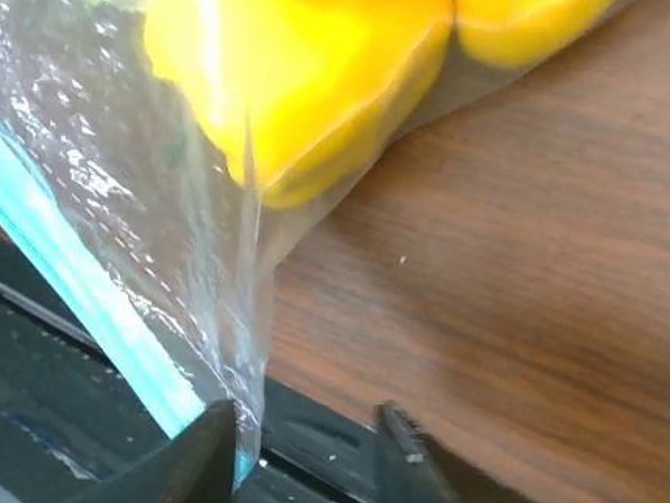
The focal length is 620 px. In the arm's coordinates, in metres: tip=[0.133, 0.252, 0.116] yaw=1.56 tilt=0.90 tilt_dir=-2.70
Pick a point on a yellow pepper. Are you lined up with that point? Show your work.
Yellow pepper: at (297, 49)
Where the gripper would land if lowered straight down: (434, 363)
Error right in the picture: about -0.013 m
Error up in the picture: about 0.094 m
Picture right, in the arm's axes = (cos(yaw), sin(yaw)) = (cos(1.56), sin(1.56)) = (0.011, 1.000)
Picture up, in the arm's axes = (-sin(yaw), cos(yaw)) = (-1.000, 0.011)
Move = error right * picture right + error up * picture up = -0.013 * (0.011, 1.000) + 0.094 * (-1.000, 0.011) = (-0.094, -0.012) m
Target = tip + move = (0.133, 0.252) + (-0.094, -0.012) = (0.039, 0.240) m
Distance to move = sqrt((-0.094)^2 + (-0.012)^2) = 0.095 m
Lined up (within 0.02 m)? 0.095 >= 0.02, so no
